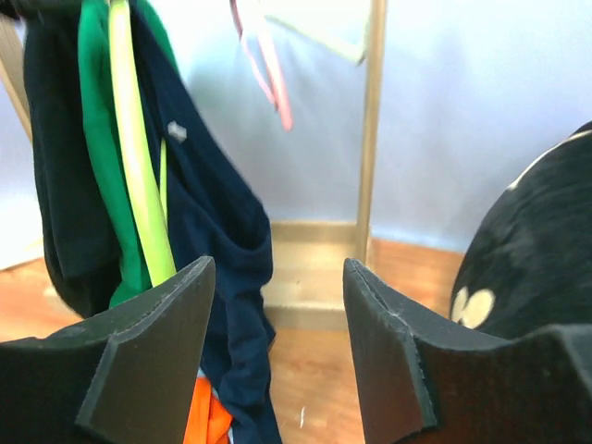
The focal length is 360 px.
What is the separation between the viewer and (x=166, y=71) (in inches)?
11.17

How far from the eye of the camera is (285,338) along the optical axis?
1.899 feet

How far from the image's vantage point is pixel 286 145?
0.770 meters

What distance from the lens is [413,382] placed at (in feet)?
0.216

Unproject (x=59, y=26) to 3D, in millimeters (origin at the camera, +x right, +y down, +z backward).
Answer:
(-212, -176, -323)

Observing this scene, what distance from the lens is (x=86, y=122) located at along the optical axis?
0.335 m

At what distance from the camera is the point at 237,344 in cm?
35.7

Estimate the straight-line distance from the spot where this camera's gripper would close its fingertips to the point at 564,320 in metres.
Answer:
0.250

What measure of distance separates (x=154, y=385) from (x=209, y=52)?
743 millimetres

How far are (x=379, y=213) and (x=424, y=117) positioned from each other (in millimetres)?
222

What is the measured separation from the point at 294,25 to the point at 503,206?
35.3 cm

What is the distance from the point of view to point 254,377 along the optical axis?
1.244 ft

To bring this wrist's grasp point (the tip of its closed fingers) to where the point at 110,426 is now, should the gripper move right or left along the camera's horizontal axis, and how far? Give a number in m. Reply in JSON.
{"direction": "left", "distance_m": 0.030}

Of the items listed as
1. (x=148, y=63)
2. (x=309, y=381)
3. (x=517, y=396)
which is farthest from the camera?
(x=309, y=381)

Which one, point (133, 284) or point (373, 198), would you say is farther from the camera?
point (373, 198)

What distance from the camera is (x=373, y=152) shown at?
1.681 feet

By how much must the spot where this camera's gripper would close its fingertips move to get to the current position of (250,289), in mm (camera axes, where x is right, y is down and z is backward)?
(-36, 48, -203)

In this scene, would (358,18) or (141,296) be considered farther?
(358,18)

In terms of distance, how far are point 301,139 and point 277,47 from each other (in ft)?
0.589

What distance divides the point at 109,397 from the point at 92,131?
33.2cm

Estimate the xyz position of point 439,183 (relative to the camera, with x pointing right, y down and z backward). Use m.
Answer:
(0.285, -0.070, -0.697)

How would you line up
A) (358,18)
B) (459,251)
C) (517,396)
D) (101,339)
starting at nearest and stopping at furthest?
(517,396) < (101,339) < (358,18) < (459,251)

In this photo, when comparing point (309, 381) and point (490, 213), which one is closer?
point (490, 213)

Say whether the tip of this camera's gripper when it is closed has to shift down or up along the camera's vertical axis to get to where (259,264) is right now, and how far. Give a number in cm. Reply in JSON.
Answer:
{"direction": "down", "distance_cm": 2.3}

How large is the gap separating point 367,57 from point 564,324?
35.9cm

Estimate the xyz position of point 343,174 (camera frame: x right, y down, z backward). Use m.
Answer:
(0.106, -0.095, -0.759)

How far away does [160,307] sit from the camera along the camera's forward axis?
3.64 inches
